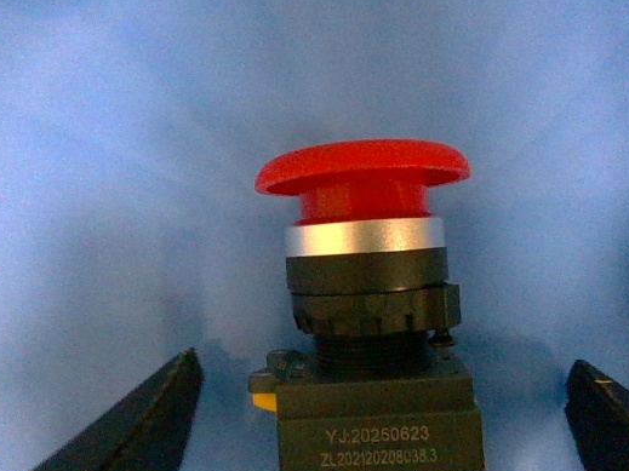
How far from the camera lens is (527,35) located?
112 mm

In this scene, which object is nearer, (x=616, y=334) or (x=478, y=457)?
(x=478, y=457)

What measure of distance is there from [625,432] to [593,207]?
0.050 meters

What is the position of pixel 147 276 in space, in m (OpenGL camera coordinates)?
(-0.039, -0.010, -0.113)

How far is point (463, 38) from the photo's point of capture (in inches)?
4.46

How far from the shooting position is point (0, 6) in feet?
0.403

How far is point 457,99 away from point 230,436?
92 mm

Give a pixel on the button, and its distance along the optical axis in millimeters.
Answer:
(365,326), 76 millimeters

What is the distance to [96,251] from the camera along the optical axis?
0.114m

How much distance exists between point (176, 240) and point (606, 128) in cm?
10.2

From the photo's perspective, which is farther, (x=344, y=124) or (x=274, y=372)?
(x=344, y=124)

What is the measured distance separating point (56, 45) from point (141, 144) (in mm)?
33

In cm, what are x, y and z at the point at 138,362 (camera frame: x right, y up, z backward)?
(-4.0, -2.9, -11.1)

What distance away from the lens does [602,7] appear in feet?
0.364

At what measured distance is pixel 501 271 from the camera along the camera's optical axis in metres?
0.106

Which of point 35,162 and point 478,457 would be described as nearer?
point 478,457

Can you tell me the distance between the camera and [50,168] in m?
0.117

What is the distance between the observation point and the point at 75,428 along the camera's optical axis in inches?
4.34
